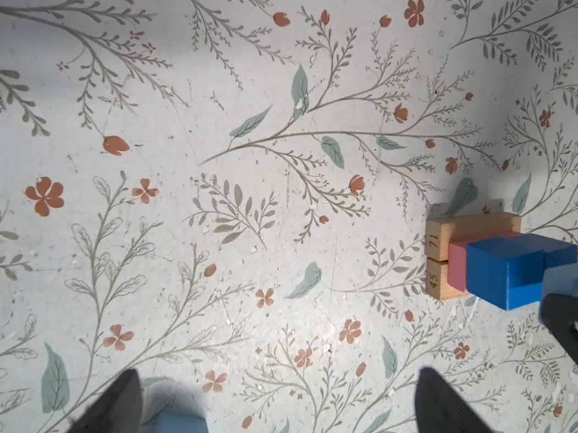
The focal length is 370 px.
How far from the camera would you say the spot at pixel (297,28) is? Answer: about 20.6 cm
How far from the camera would you say the spot at pixel (501,23) is? Answer: about 25.9 cm
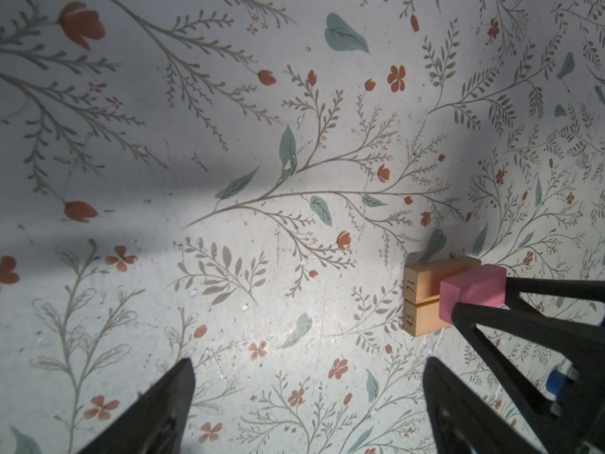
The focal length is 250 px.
How far from the camera would you say the spot at pixel (289,328) is? Answer: about 17.2 cm
How far from the camera would you say the spot at pixel (373,274) is? Answer: about 19.3 cm
